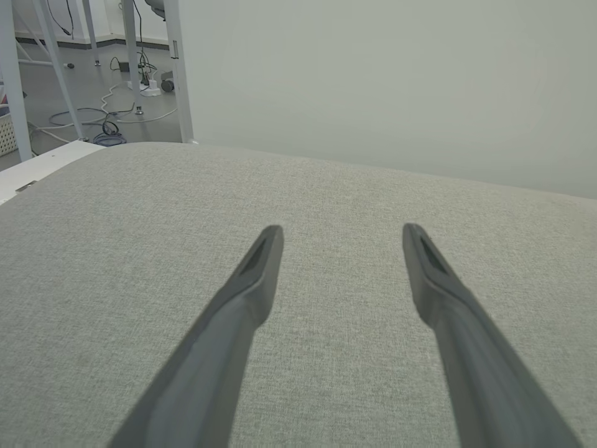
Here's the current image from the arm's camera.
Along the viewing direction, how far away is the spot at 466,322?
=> The spot at 466,322 appears at a camera distance of 6.4 cm.
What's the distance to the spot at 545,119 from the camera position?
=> Seen from the camera, the spot at 545,119 lies at a depth of 55.9 cm.
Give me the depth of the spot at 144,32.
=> The estimated depth of the spot at 144,32 from the camera is 237.3 cm.
